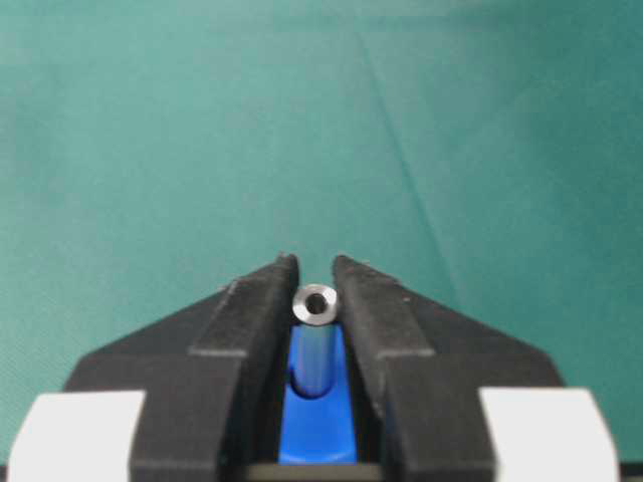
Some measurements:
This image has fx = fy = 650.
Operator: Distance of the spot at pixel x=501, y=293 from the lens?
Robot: about 25.9 centimetres
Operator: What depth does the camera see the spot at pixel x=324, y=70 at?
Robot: about 31.9 centimetres
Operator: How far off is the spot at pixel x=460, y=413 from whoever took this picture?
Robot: about 7.7 centimetres
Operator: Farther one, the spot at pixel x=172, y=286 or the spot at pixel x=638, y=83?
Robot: the spot at pixel x=638, y=83
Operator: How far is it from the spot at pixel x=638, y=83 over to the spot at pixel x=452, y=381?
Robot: about 29.6 centimetres
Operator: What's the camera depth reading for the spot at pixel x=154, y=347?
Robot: about 9.2 centimetres
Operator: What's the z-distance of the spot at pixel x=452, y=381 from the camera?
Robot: about 8.1 centimetres
